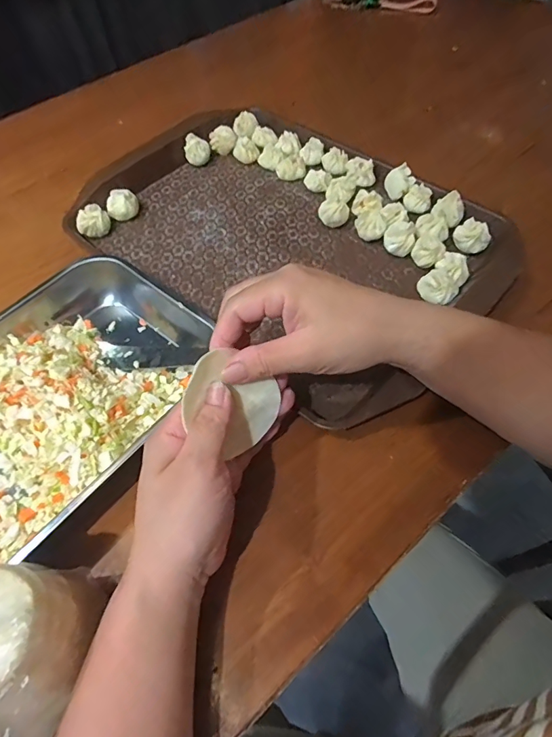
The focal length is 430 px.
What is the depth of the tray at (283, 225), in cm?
44.0
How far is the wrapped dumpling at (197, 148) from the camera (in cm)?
51.6
